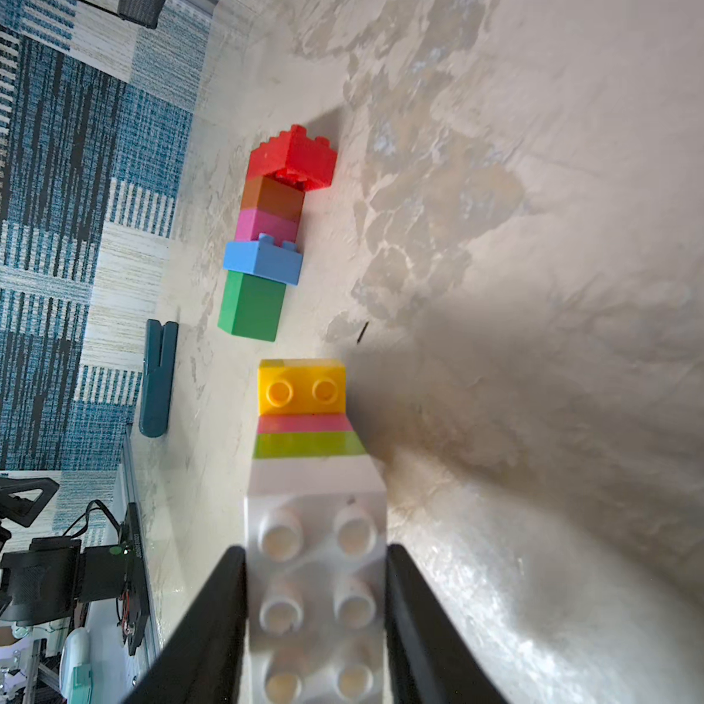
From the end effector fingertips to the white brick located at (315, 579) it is 0.4 in.
